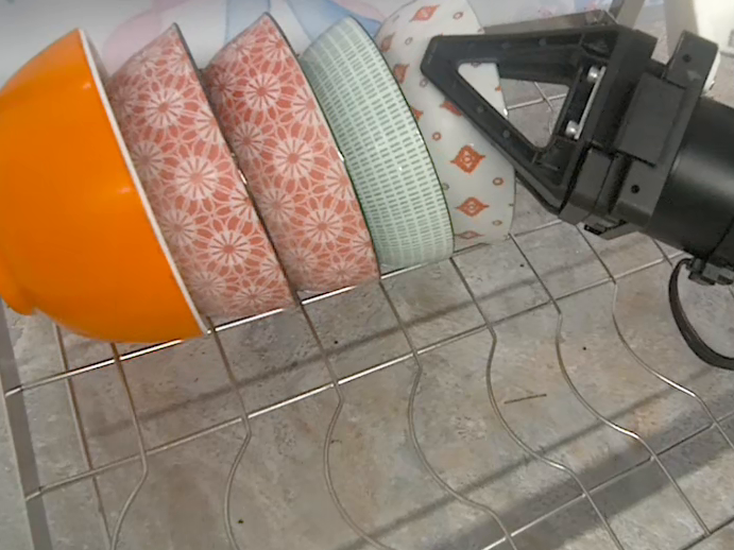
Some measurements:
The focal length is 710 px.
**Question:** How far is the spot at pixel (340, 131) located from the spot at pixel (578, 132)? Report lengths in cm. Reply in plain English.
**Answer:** Measured point to point, the spot at pixel (340, 131) and the spot at pixel (578, 132) are 9.3 centimetres apart.

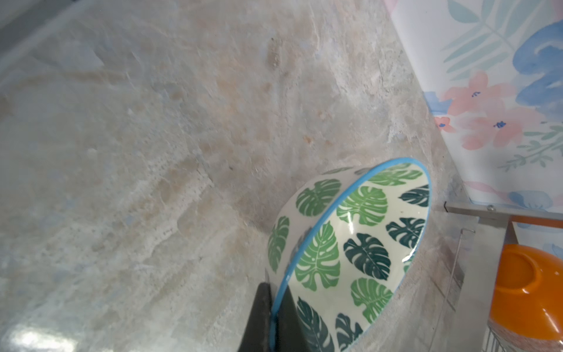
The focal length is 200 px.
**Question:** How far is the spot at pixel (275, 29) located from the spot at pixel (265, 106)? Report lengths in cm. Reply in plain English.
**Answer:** Measured point to point, the spot at pixel (275, 29) and the spot at pixel (265, 106) are 6.1 centimetres apart.

